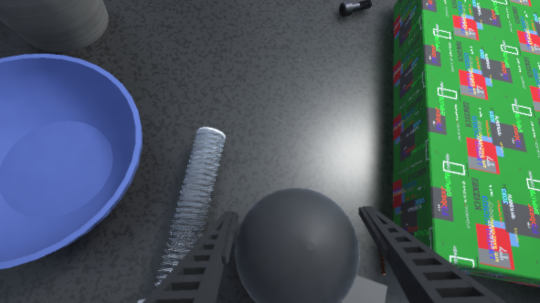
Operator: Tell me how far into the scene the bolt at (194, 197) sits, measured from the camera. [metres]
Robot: Maybe 0.16m.
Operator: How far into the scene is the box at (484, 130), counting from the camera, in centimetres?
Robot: Close to 17cm.
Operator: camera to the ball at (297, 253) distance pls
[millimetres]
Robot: The depth is 115mm.
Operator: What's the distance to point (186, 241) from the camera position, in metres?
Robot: It's 0.15m away.
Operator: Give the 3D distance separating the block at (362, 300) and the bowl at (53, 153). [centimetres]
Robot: Roughly 21cm.
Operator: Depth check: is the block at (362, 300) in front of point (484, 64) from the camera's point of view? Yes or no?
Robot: Yes
